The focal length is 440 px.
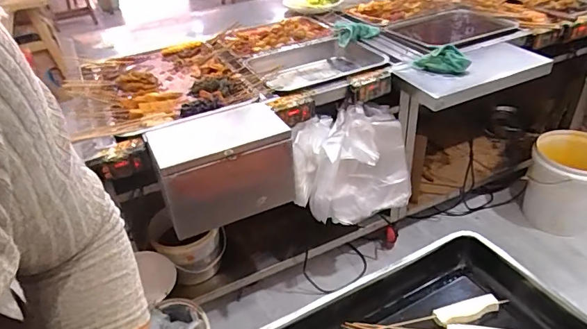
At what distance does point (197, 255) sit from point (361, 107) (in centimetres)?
71.5

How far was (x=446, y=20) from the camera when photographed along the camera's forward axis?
5.645ft

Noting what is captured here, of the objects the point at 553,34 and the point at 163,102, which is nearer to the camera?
the point at 163,102

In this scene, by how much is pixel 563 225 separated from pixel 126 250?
6.546 ft

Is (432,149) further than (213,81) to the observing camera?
Yes

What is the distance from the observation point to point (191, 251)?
1.425m

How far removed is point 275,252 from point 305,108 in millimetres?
699

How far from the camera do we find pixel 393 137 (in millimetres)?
1373

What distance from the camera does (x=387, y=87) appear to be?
50.61 inches

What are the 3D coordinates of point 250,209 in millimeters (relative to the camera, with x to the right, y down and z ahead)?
(-106, 110, 1080)

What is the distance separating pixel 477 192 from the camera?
2106 mm

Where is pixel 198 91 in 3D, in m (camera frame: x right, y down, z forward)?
(-0.274, -0.210, 1.276)

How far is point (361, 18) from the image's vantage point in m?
1.778

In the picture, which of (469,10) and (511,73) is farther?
(469,10)

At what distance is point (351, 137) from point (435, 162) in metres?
0.829

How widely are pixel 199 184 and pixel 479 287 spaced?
0.652 m

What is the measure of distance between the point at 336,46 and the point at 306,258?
2.588 ft

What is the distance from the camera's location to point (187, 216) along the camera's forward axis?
3.503ft

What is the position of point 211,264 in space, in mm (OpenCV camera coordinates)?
(-285, 348, 1541)

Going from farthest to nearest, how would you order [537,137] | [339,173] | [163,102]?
[537,137] → [339,173] → [163,102]

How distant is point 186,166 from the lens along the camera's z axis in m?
0.954

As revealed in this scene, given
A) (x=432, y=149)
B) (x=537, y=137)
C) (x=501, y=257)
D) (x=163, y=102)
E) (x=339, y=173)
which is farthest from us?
(x=432, y=149)

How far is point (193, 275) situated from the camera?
1.551 m
